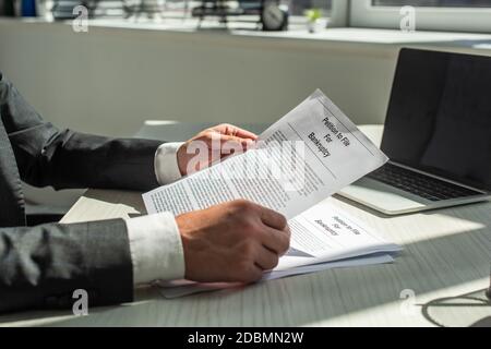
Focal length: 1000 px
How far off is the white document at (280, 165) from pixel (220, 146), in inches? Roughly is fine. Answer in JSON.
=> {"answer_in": 7}
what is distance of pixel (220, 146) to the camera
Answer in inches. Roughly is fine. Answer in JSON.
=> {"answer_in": 51}
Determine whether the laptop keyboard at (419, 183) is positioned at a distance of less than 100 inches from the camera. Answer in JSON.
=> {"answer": true}
